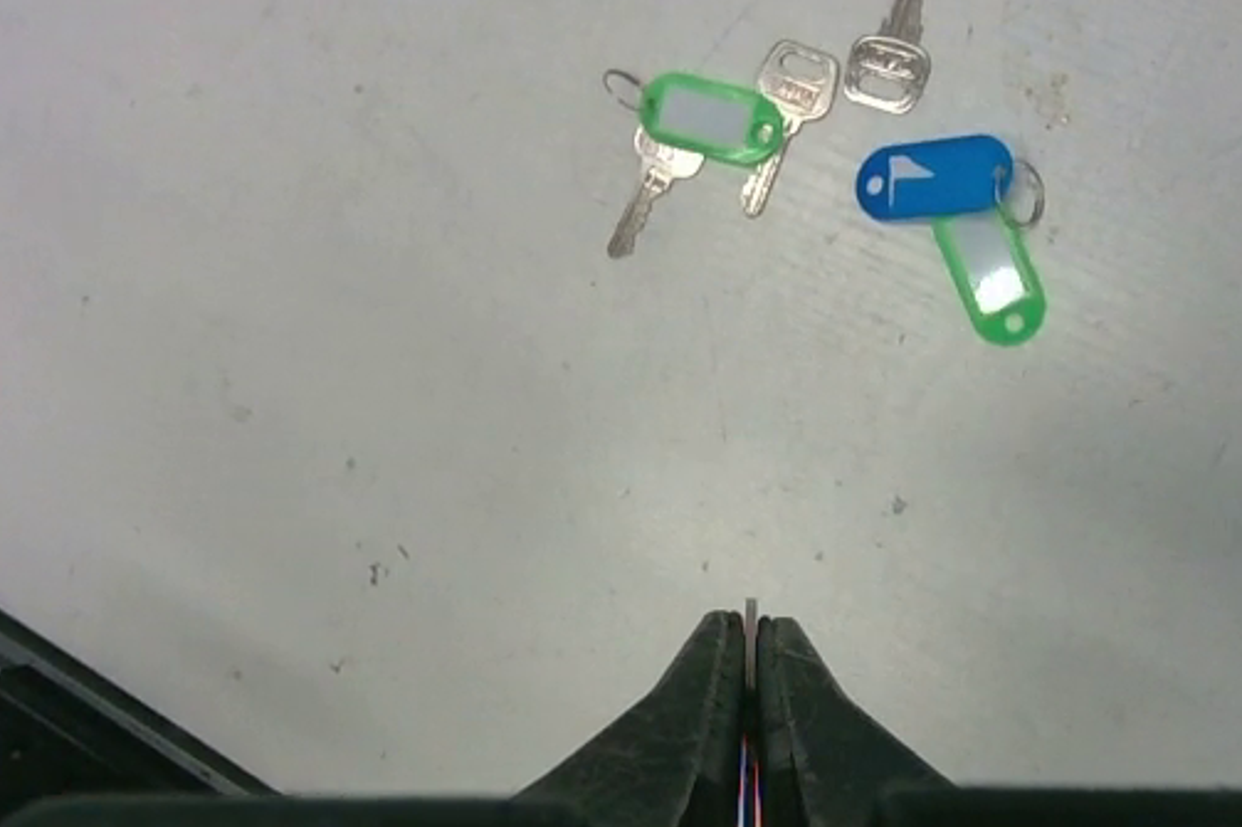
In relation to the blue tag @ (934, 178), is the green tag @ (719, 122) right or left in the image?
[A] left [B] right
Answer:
[A]
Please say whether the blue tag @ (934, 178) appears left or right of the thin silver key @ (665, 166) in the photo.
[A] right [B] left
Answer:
[A]
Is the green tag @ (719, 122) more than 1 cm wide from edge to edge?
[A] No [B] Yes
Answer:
[B]
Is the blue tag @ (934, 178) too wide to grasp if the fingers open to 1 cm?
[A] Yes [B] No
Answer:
[A]
